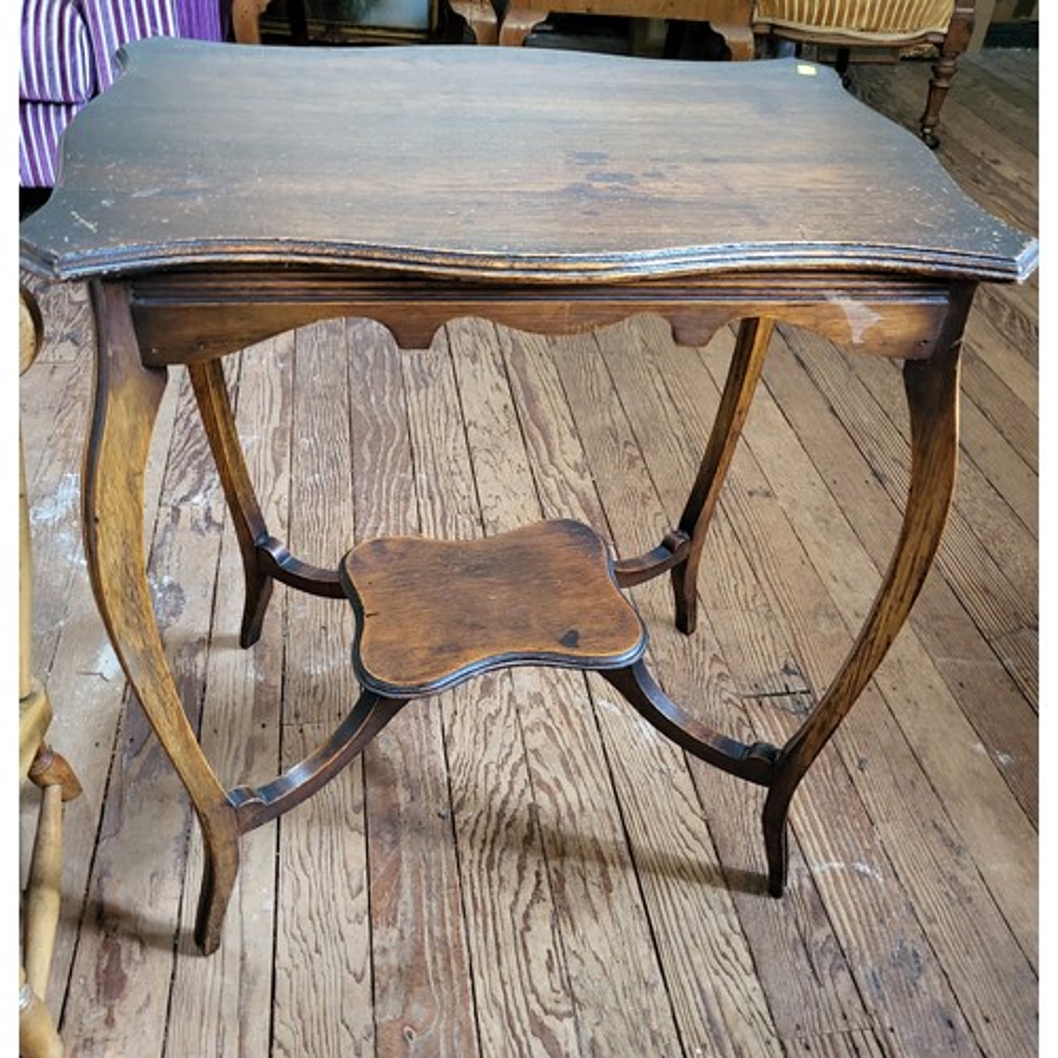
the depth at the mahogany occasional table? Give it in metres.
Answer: 1.15
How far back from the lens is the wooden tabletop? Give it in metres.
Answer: 1.26
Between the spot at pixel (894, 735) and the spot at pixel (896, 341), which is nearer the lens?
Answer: spot at pixel (896, 341)
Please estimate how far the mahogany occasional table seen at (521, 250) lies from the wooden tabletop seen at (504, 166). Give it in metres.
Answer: 0.14
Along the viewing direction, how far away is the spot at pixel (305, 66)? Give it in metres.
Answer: 1.42
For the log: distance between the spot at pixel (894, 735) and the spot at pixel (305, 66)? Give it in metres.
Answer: 0.80
